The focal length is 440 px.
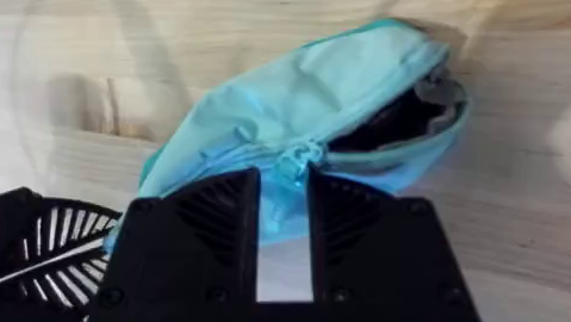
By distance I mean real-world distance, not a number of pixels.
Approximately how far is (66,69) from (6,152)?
0.403ft

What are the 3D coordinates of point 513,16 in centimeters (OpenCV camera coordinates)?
(11.4, -7.2, 21.7)

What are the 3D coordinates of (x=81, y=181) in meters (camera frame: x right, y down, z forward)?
(-0.177, 0.018, 0.377)

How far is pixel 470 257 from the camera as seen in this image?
26.0 centimetres

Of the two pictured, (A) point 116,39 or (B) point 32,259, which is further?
(A) point 116,39

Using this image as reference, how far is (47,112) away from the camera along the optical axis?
1.217ft

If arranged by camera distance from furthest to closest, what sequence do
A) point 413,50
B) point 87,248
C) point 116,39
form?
point 116,39
point 87,248
point 413,50

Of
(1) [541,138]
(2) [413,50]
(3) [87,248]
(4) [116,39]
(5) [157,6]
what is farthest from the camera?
(4) [116,39]

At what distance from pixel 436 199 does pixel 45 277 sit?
222mm

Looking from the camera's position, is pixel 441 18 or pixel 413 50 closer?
pixel 413 50

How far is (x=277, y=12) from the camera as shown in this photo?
26.5cm

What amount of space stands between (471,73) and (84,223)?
233 mm

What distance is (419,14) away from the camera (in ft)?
0.77

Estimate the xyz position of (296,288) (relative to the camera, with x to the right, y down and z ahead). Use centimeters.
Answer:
(0.7, 9.1, 31.6)

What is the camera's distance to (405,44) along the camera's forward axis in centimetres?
20.5

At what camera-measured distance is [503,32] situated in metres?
0.22

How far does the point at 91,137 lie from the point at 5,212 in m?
0.14

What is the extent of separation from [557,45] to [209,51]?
0.20m

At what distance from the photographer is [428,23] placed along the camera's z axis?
233 millimetres

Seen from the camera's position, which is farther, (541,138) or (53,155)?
(53,155)

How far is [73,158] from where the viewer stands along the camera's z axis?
0.37 metres

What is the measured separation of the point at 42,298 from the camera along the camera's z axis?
0.23 metres

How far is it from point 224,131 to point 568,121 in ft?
0.56
